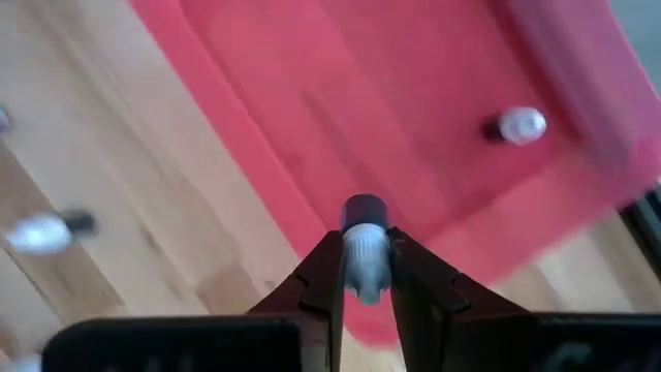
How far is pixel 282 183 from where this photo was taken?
0.731ft

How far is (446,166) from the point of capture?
0.731ft

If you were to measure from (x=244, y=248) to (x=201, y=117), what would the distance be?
0.091 meters

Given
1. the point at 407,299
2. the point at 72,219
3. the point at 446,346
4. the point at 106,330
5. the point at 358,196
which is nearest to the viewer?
the point at 106,330

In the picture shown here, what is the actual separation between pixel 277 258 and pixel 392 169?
0.098 metres

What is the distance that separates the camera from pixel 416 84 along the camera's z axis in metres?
0.219

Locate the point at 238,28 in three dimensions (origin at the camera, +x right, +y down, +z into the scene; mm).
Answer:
(-63, -102, 214)

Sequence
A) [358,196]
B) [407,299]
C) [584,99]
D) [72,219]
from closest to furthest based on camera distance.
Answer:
1. [407,299]
2. [358,196]
3. [584,99]
4. [72,219]

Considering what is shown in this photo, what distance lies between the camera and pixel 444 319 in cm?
6.0

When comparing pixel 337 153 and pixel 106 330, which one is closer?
pixel 106 330

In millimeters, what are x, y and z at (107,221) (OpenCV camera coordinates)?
(-154, 23, 223)

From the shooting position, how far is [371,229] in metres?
0.104

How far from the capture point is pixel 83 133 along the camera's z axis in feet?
0.716

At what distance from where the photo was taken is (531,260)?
0.746 feet

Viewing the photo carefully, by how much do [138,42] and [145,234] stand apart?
0.125m

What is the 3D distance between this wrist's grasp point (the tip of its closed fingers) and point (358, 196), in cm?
2.3

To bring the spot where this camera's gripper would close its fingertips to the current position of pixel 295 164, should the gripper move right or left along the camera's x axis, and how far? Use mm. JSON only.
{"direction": "left", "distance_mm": 37}

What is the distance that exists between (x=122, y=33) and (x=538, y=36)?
0.260 metres

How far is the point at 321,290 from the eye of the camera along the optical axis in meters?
0.067

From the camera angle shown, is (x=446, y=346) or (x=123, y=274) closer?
(x=446, y=346)

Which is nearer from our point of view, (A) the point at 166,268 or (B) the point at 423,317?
(B) the point at 423,317

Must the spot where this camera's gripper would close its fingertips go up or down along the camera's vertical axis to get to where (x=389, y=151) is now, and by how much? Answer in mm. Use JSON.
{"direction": "up", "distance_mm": 42}

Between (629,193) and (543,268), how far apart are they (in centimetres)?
8.4

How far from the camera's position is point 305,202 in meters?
0.224

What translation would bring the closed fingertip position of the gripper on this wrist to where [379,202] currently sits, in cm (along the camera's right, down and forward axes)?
(0.6, -1.3, 1.6)

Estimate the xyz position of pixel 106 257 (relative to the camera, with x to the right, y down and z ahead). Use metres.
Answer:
(-0.156, 0.048, 0.225)

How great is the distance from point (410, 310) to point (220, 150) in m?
0.179
